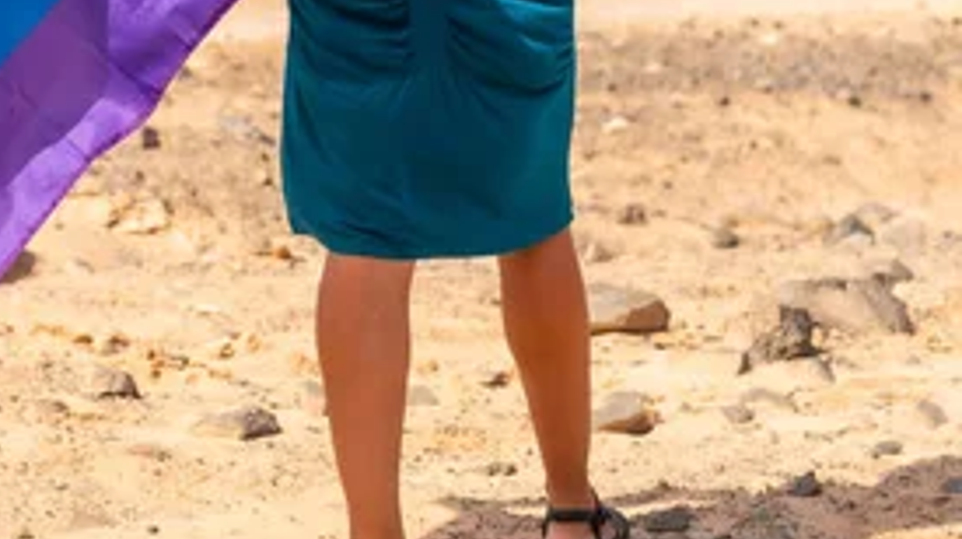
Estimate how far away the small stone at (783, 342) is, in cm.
681.4
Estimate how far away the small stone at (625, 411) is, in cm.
615.6
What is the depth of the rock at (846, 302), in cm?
711.3
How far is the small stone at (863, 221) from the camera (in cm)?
877.3
